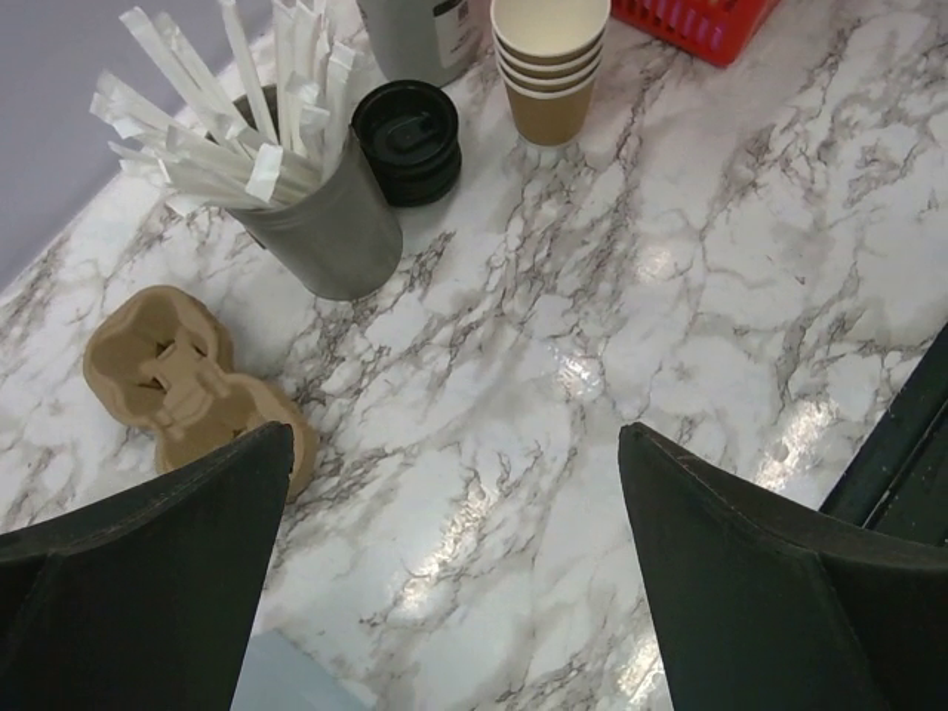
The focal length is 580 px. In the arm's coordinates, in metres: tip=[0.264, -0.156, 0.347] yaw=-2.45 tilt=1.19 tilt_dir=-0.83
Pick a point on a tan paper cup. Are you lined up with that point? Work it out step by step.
Tan paper cup: at (541, 30)
Spot straight below the gripper: (521, 515)
Offset right in the image ≈ 0.032 m
Offset up in the image ≈ 0.347 m
Image right, in the arm's axes = (cos(yaw), sin(yaw)) = (cos(-2.45), sin(-2.45)) = (-0.770, -0.638)
Image up, in the arm's axes = (-sin(yaw), cos(yaw)) = (0.638, -0.770)
Move = offset right * image right + offset up * image up = 0.032 * (-0.770, -0.638) + 0.347 * (0.638, -0.770) = (0.197, -0.288) m
Goal = tip + move = (0.264, -0.156) + (0.197, -0.288) = (0.461, -0.444) m
Distance to move = sqrt(0.197^2 + (-0.288)^2) = 0.349 m
Lined up (within 0.02 m)? 0.349 >= 0.02, so no
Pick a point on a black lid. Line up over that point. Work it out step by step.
Black lid: at (406, 122)
Spot straight below the gripper: (521, 515)
Offset right in the image ≈ -0.086 m
Offset up in the image ≈ 0.327 m
Image right, in the arm's axes = (cos(yaw), sin(yaw)) = (cos(-2.45), sin(-2.45)) = (-0.770, -0.638)
Image up, in the arm's axes = (-sin(yaw), cos(yaw)) = (0.638, -0.770)
Move = offset right * image right + offset up * image up = -0.086 * (-0.770, -0.638) + 0.327 * (0.638, -0.770) = (0.275, -0.197) m
Goal = tip + move = (0.264, -0.156) + (0.275, -0.197) = (0.539, -0.353) m
Distance to move = sqrt(0.275^2 + (-0.197)^2) = 0.338 m
Already lined up (within 0.02 m)? 0.338 >= 0.02, so no
